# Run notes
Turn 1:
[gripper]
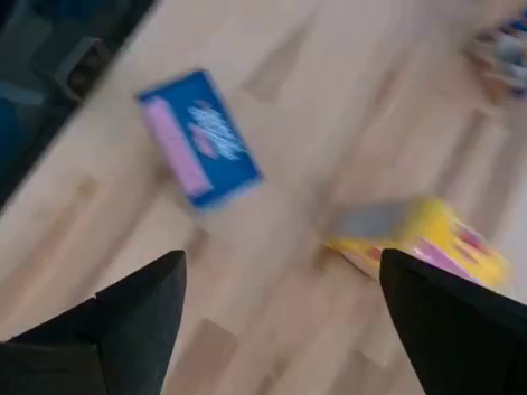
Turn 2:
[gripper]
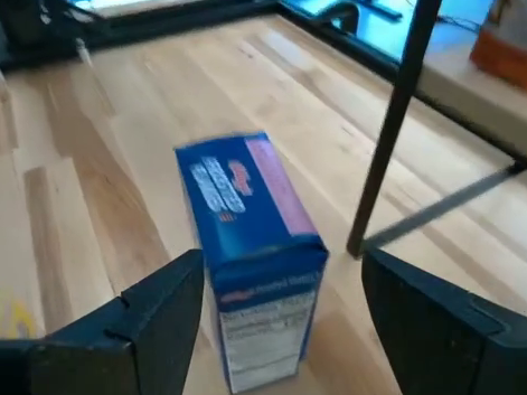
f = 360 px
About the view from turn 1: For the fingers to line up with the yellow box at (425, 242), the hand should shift 9.4 centimetres to the right.
